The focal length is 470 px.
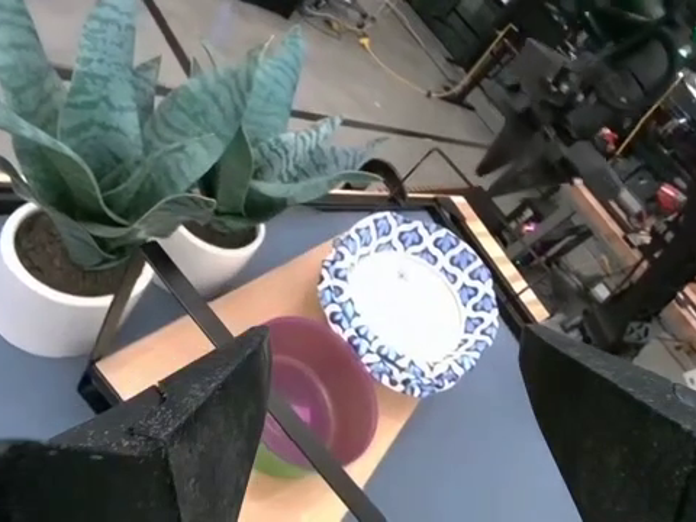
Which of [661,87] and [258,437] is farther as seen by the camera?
[661,87]

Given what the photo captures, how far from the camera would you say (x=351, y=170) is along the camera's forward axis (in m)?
0.42

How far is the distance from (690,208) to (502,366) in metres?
0.33

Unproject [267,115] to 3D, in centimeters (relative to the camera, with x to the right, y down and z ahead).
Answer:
(-7.0, -12.6, 40.9)

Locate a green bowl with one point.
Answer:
(267,463)

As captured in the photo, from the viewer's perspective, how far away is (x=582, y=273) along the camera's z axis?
3454mm

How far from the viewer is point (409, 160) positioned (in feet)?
11.55

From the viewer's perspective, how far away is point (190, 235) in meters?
0.40

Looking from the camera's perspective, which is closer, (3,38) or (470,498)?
(3,38)

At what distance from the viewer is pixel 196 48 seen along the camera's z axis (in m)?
2.71

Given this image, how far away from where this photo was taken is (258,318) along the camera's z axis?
1.437ft

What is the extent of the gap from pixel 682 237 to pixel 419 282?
13.82 inches

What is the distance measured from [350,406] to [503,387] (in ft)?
1.26

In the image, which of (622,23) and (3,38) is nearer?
(3,38)

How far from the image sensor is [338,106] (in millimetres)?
3413

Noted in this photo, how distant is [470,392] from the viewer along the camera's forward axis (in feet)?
2.04

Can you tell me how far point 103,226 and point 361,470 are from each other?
0.933 feet

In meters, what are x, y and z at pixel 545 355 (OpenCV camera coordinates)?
(0.040, 0.019, 0.094)
